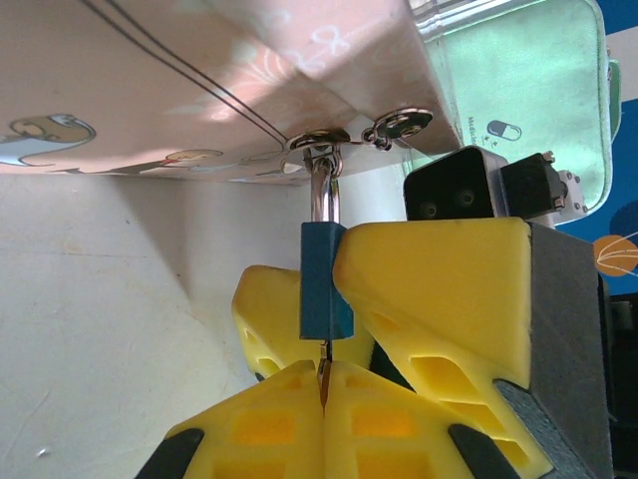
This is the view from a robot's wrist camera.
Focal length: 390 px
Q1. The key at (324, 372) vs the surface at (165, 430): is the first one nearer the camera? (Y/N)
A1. Y

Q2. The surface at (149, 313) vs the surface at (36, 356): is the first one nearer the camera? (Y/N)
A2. N

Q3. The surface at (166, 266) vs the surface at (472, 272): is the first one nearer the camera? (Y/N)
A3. N

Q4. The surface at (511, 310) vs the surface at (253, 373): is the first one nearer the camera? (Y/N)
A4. Y

